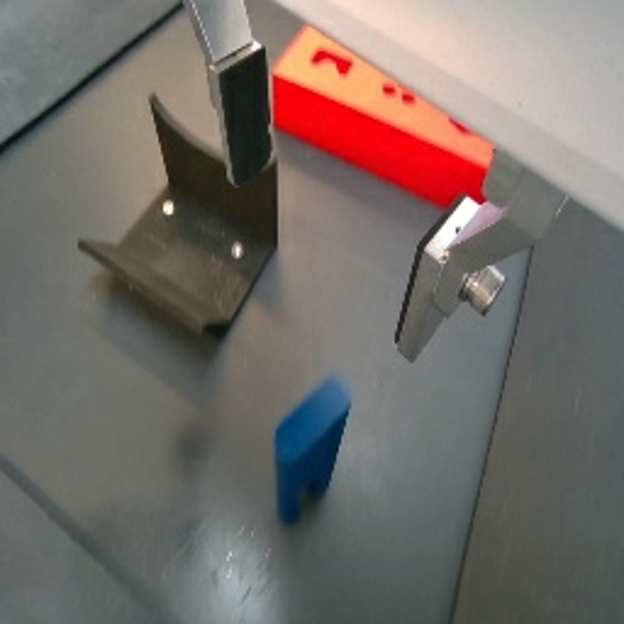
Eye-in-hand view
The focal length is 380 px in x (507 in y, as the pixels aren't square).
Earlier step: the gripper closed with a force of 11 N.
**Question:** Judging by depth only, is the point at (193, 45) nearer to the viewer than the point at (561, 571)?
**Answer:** no

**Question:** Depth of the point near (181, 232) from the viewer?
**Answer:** 34.0 cm

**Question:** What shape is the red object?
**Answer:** A long rectangular block.

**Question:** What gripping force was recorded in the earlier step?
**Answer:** The recorded gripping force was 11 N.

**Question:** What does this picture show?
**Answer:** A robot gripper is above a grey surface with a dark curved bracket, a red block with cutouts and a small blue piece on it.

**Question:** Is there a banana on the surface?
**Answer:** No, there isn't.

